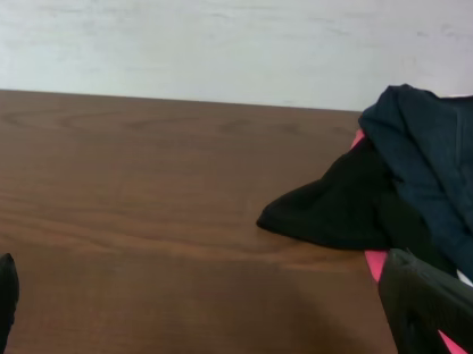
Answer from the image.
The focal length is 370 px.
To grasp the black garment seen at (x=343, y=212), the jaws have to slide right.
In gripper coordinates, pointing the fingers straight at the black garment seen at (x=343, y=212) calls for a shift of 141mm right and 132mm down.
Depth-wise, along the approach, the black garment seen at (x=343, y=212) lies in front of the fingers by 226mm.
